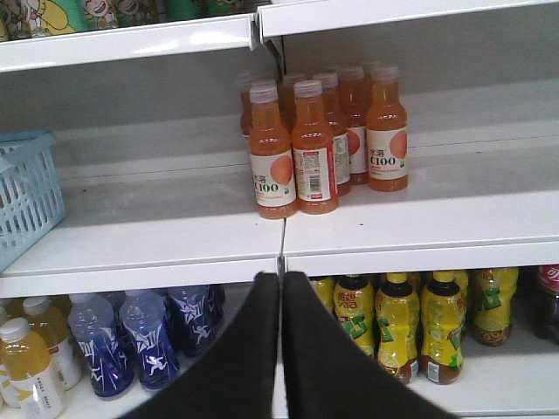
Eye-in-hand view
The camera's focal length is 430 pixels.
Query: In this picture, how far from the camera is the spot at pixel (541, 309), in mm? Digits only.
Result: 765
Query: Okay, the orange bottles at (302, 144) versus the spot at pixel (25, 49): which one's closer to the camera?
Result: spot at pixel (25, 49)
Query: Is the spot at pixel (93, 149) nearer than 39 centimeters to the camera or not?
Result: nope
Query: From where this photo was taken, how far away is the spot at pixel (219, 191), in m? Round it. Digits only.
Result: 0.80
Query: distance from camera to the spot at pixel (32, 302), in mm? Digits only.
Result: 738
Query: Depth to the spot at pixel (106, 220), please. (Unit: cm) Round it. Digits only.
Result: 74
